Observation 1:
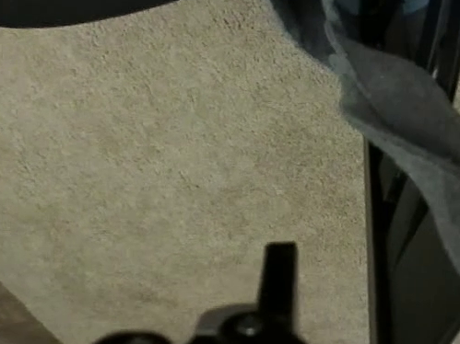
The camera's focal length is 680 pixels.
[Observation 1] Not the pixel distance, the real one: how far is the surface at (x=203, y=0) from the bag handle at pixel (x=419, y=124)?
1.0 meters.

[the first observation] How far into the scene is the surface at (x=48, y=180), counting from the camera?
1.6 meters.

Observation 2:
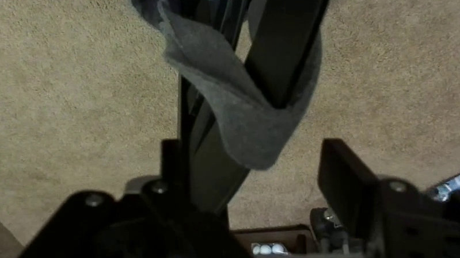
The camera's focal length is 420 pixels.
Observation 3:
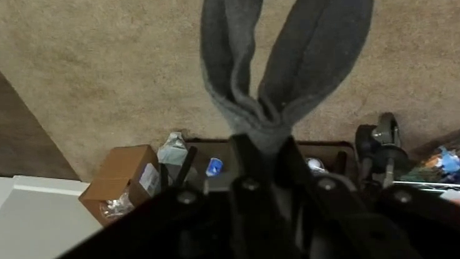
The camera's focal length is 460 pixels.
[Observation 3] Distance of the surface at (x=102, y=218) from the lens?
1.8 meters.

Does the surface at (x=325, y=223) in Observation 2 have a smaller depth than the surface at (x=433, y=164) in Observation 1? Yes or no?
No.

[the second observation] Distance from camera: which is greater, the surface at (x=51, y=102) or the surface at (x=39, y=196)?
The surface at (x=39, y=196).

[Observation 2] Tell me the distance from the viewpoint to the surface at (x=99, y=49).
1.2 meters.

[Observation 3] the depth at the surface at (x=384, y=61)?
1.3 meters.

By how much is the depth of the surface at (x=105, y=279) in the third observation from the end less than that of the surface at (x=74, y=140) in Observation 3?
0.3 meters.

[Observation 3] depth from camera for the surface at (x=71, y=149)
2.1 meters.

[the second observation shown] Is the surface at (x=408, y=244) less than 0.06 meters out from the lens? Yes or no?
No.

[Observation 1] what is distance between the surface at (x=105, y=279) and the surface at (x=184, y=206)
0.4 meters.

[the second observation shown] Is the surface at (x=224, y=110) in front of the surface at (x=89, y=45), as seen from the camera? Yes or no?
Yes.

